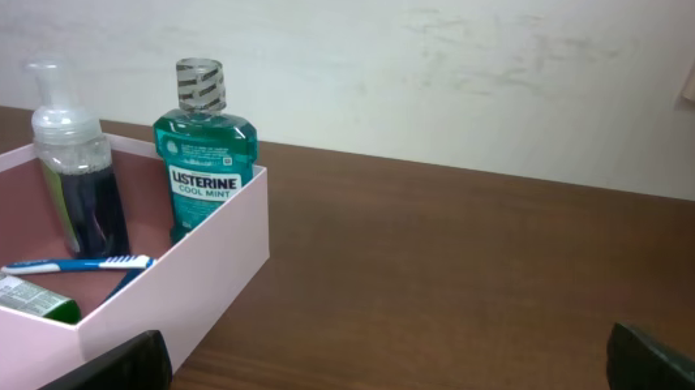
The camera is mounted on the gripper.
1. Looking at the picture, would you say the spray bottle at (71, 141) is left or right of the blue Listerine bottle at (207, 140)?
left
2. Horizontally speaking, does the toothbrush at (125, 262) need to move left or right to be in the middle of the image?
right
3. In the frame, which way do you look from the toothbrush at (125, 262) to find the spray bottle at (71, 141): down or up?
up
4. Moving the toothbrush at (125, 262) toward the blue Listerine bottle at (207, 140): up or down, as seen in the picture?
up
